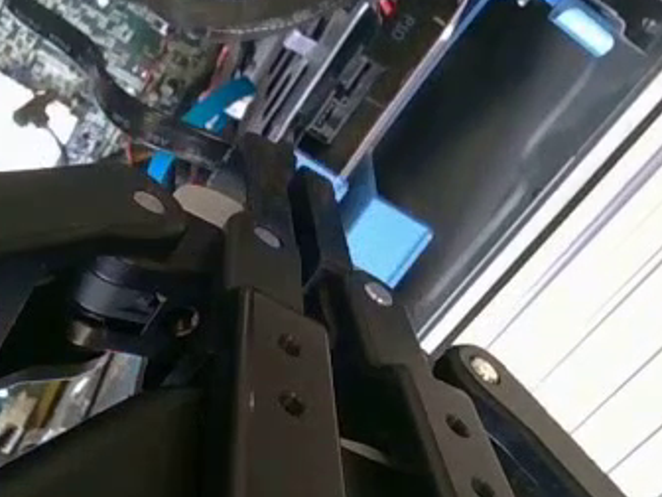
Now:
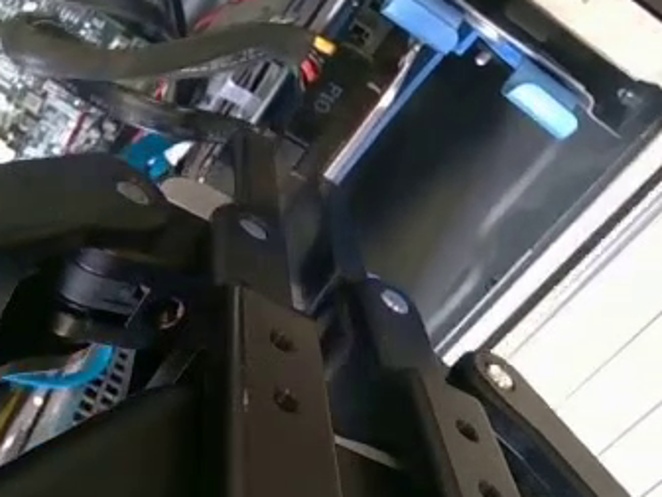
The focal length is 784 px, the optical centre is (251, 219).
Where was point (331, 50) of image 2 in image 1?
out of view
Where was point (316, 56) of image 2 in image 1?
out of view
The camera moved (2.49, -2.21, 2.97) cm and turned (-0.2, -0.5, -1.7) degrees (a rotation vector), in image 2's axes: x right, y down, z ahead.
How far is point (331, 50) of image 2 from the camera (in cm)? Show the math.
Match in image 1: out of view, so can't triangulate
Depth: about 16.4 cm
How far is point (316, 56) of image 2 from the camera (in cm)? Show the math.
Match in image 1: out of view, so can't triangulate
Depth: about 16.6 cm
